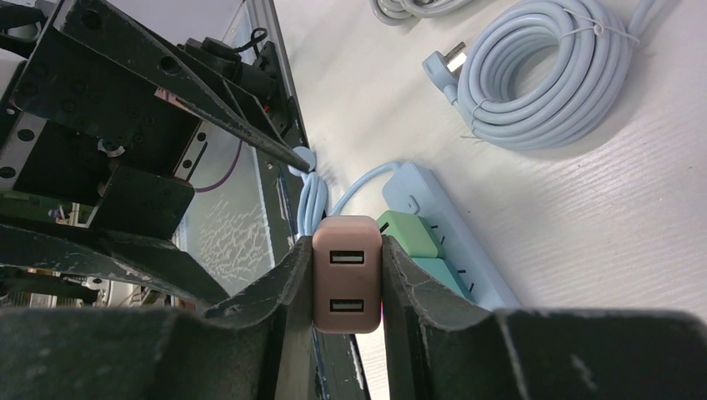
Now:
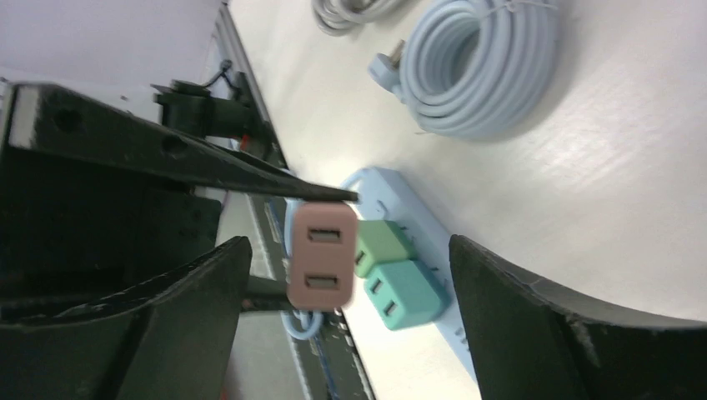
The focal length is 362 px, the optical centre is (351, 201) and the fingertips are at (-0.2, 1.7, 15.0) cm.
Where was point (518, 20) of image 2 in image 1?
[601, 45]
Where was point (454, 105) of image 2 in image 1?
[516, 116]
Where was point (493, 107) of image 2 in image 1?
[555, 125]
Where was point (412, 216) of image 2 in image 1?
[444, 216]
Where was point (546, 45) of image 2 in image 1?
[620, 74]
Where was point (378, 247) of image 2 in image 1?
[412, 240]
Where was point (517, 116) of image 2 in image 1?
[572, 138]
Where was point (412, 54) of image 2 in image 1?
[477, 58]
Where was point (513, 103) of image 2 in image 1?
[575, 125]
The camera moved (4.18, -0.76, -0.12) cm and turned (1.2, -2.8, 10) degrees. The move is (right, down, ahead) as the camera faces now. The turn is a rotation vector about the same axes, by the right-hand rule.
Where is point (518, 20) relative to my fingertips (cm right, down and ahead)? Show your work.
Same point in image 1: (601, 45)
Lens distortion: small
With the camera's turn undone = (601, 45) rotated by (-1.2, 2.8, -10) degrees = (594, 5)
Disparity in x = 594 − 518 = 76 px
Pixels from centre = 594 − 351 = 243 px
Depth = (focal length × move right − pixels from centre × move ahead) / disparity = (362 × 4.18 − 243 × (-0.12)) / 76 = (1513.16 − (-29.16)) / 76 = 1542.32 / 76 = 20.3 cm
Right of the camera ≈ 9.5 cm
Down from the camera ≈ -10.3 cm
Offset = (right, down, depth) − fingertips = (9.5, -10.3, 20.3) − (-0.2, 1.7, 15.0) = (9.7, -12.0, 5.3) cm
Would closing now pinch that exact spot? no
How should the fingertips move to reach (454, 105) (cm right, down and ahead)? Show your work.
Same point in image 1: (516, 116)
Lens distortion: small
With the camera's turn undone = (516, 116) rotated by (-1.2, 2.8, -10) degrees = (520, 93)
Disparity in x = 520 − 454 = 66 px
Pixels from centre = 520 − 351 = 169 px
Depth = (focal length × move right − pixels from centre × move ahead) / disparity = (362 × 4.18 − 169 × (-0.12)) / 66 = (1513.16 − (-20.28)) / 66 = 1533.44 / 66 = 23.2 cm
Right of the camera = (x − centre x) × depth / focal length = (454 − 351) × 23.2 / 362 = 6.6 cm
Down from the camera = (y − centre y) × depth / focal length = (105 − 201) × 23.2 / 362 = -6.2 cm
Offset = (right, down, depth) − fingertips = (6.6, -6.2, 23.2) − (-0.2, 1.7, 15.0) = (6.8, -7.9, 8.2) cm
Would closing now pinch that exact spot? no
